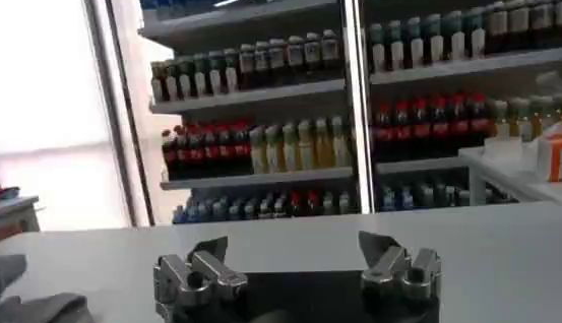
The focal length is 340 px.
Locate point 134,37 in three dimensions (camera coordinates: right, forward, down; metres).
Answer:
(-0.931, 2.170, -0.790)

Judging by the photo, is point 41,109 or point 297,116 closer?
point 297,116

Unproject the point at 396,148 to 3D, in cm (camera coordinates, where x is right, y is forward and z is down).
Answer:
(47.7, 137.7, -5.1)

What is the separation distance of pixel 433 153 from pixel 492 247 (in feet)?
3.012

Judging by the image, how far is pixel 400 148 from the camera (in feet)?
4.516

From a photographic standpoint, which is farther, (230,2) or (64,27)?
(64,27)

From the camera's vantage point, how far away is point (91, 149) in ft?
7.847

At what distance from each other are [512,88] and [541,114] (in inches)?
13.85

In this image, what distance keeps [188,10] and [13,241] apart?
1.151 meters

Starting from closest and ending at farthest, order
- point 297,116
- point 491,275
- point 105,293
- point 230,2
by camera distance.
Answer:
point 491,275 → point 105,293 → point 230,2 → point 297,116

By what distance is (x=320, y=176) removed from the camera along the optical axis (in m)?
1.409

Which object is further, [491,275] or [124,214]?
[124,214]

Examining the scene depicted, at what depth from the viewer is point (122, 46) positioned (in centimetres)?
219.6

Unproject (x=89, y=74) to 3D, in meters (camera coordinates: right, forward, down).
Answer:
(-1.288, 2.293, -0.584)

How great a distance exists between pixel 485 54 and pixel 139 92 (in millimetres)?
1958

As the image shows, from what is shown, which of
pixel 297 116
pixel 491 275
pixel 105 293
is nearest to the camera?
pixel 491 275

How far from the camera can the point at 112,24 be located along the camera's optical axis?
1.423m

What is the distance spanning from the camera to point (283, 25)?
5.143 ft

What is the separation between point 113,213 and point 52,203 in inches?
20.45

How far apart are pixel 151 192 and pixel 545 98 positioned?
7.293ft

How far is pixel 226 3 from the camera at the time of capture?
1477 mm

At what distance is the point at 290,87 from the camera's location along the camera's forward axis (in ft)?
4.609

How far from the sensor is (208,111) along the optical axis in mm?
1831
